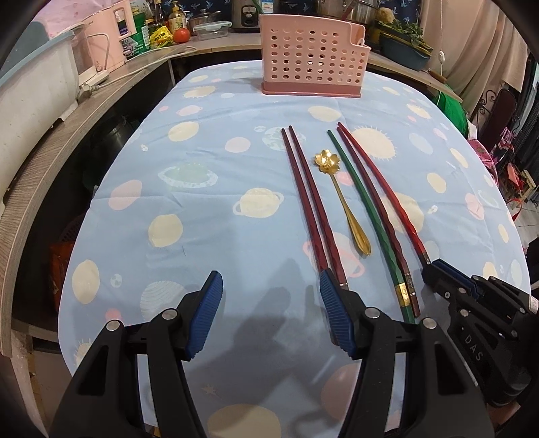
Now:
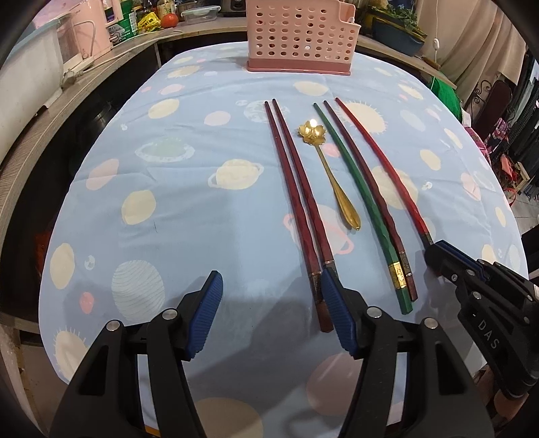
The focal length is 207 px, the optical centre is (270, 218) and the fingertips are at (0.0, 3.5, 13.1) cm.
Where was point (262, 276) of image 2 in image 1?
[282, 297]
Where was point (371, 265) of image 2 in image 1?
[380, 287]
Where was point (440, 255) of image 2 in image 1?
[436, 275]
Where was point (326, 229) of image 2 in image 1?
[340, 255]
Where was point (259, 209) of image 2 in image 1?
[281, 236]
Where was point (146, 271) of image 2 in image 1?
[176, 291]
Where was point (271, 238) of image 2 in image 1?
[292, 263]
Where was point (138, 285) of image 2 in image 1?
[167, 304]
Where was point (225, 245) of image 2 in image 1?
[250, 269]
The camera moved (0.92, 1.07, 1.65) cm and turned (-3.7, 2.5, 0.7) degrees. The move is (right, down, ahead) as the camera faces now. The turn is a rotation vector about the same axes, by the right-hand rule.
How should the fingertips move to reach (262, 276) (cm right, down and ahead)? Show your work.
In image 1: (282, 297)
Lens distortion: too large to triangulate
Depth by eye ≈ 12.9 cm
Right of the camera = (x - centre x) · depth / focal length = (262 - 270) · 12.9 / 207 = -0.5 cm
Down from the camera = (y - centre y) · depth / focal length = (276 - 218) · 12.9 / 207 = 3.6 cm
Offset = (right, down, depth) - fingertips = (-0.5, 3.6, 12.9) - (0.0, 3.5, 13.1) = (-0.5, 0.1, -0.2) cm
Is that point where the fingertips would close? yes
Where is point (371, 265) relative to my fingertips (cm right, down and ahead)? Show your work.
In image 1: (380, 287)
Lens distortion: too large to triangulate
Depth by eye ≈ 13.4 cm
Right of the camera ≈ 7.3 cm
Down from the camera ≈ 3.4 cm
Offset = (right, down, depth) - fingertips = (7.3, 3.4, 13.4) - (0.0, 3.5, 13.1) = (7.3, -0.1, 0.3) cm
Is that point where the fingertips would close? no
